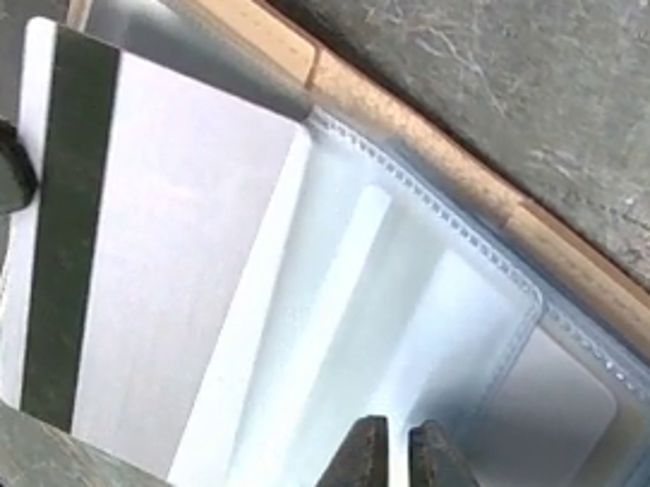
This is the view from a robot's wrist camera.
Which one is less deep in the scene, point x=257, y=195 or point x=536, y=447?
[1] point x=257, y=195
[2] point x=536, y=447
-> [2]
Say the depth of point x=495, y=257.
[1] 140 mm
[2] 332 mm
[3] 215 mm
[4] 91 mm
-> [1]
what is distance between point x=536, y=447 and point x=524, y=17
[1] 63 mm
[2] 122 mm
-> [1]
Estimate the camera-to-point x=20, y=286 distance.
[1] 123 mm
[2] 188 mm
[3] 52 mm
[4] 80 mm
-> [2]
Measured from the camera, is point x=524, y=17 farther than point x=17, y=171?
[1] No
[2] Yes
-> [1]
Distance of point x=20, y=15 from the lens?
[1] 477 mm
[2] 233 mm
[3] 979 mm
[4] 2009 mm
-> [2]
